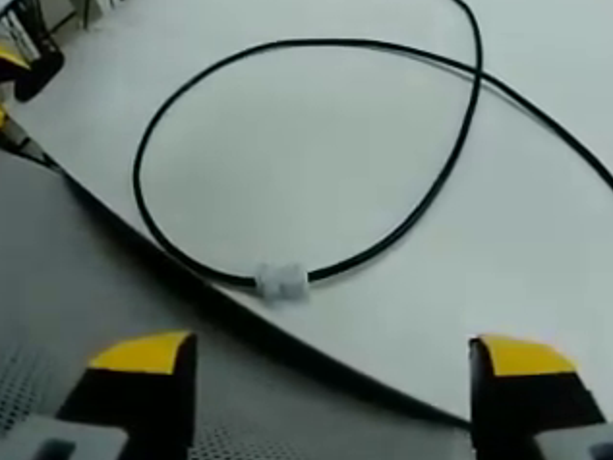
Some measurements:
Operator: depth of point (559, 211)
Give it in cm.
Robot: 24.8 centimeters
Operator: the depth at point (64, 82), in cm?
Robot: 47.7 centimeters
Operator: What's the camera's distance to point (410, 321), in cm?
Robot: 23.7 centimeters
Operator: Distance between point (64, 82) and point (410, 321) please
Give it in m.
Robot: 0.536 meters
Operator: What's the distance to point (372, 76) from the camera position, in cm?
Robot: 35.5 centimeters
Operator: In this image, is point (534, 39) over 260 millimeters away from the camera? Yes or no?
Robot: yes
